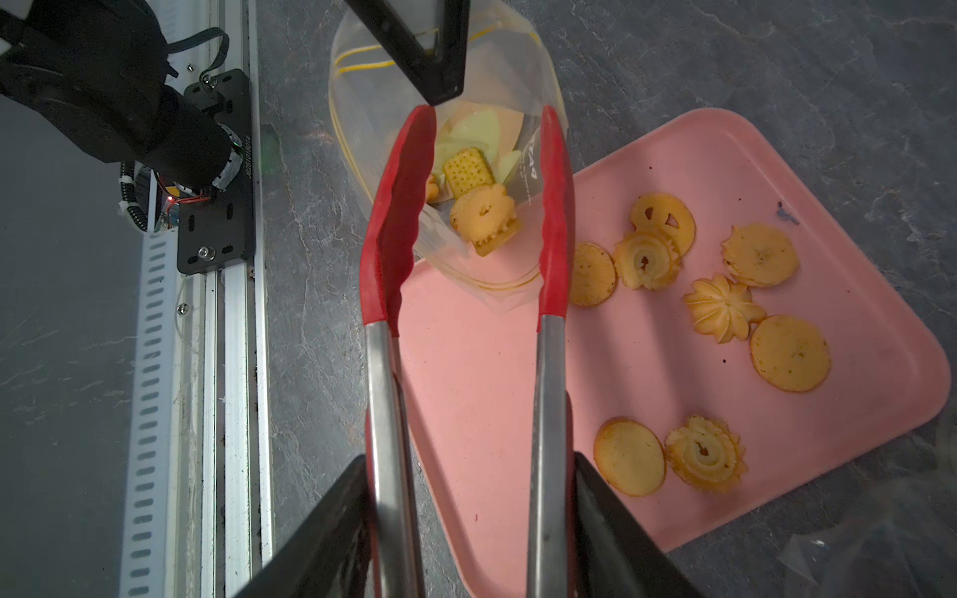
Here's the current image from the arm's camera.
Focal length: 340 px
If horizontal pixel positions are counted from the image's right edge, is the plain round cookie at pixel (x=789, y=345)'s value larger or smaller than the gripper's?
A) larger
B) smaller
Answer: B
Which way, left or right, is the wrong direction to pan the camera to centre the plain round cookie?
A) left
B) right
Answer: A
